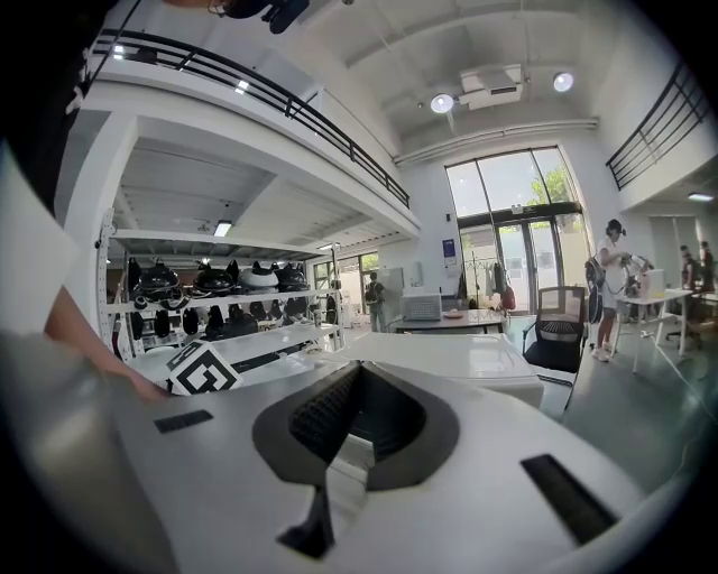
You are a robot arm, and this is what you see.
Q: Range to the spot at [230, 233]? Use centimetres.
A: The camera is 295.9 cm from the spot at [230, 233].
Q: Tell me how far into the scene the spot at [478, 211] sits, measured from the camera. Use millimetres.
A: Roughly 3857 mm.
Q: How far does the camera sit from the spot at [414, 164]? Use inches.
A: That's 182.0 in.
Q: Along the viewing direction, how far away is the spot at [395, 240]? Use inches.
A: Estimated at 198.5 in.
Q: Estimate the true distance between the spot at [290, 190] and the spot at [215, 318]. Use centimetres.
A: approx 201.2 cm
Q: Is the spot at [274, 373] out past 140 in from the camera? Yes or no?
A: No
